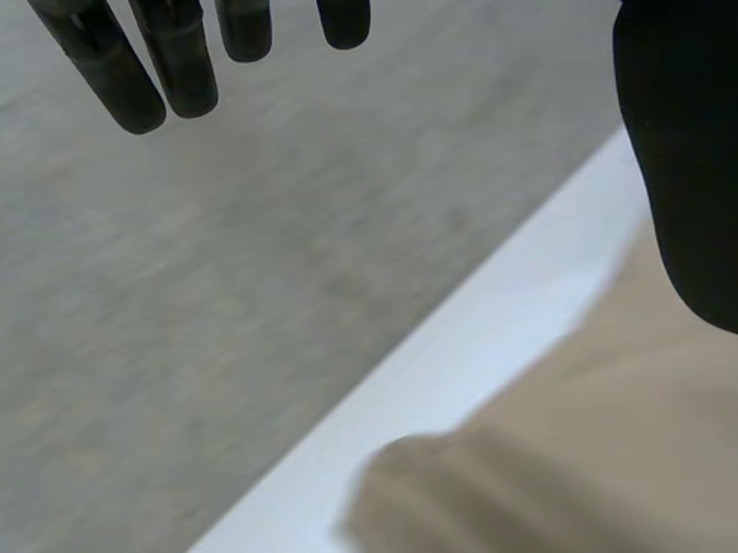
which is deeper point [121, 315] or point [480, 271]
=> Point [480, 271]
What's the distance to point [534, 182] from the camera position, in centimeters?
=> Approx. 82.8 centimetres
Depth reading at point [112, 503], in centimeters?
=> Approx. 64.6 centimetres
I'd like the distance from the camera to point [27, 53]. Measure in centimeters.
=> Approx. 59.7 centimetres
